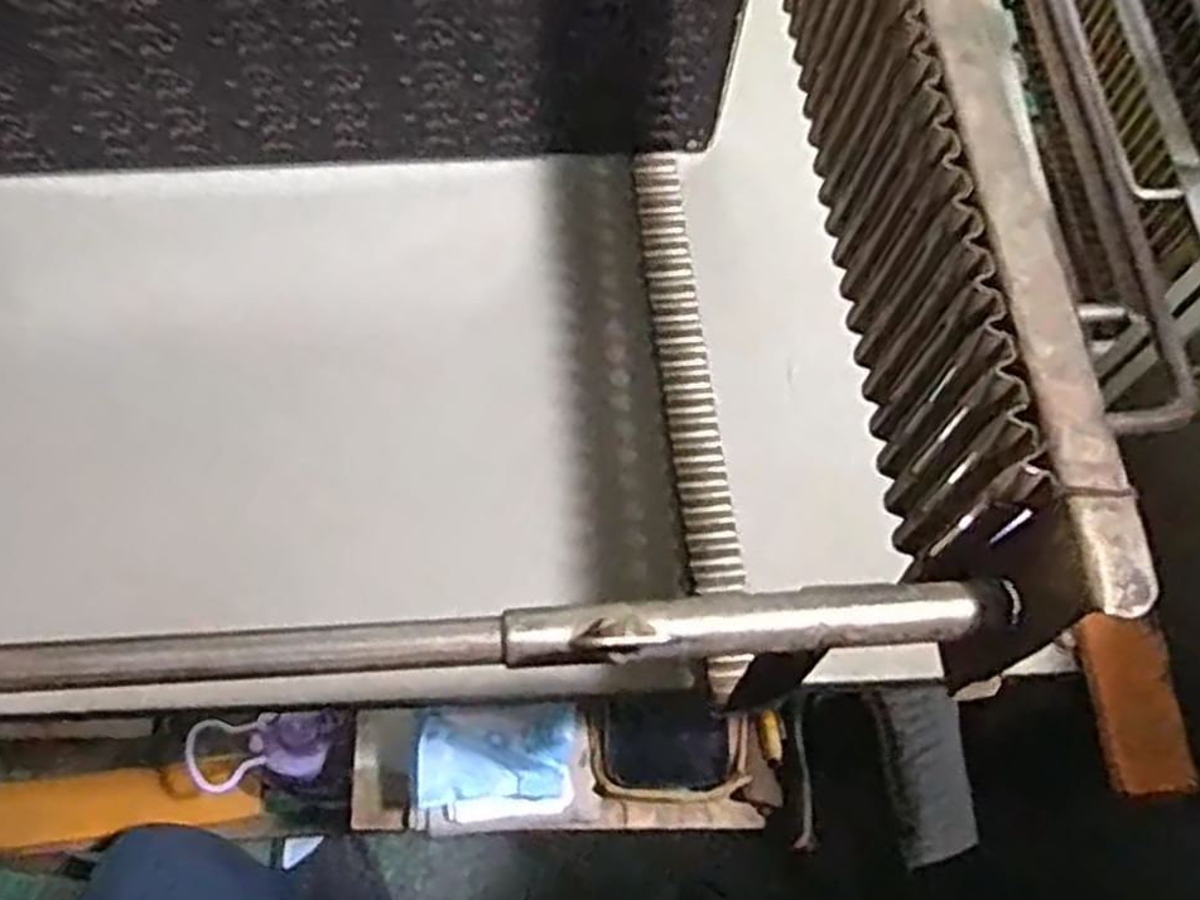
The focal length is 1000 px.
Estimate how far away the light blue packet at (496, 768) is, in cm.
61.6
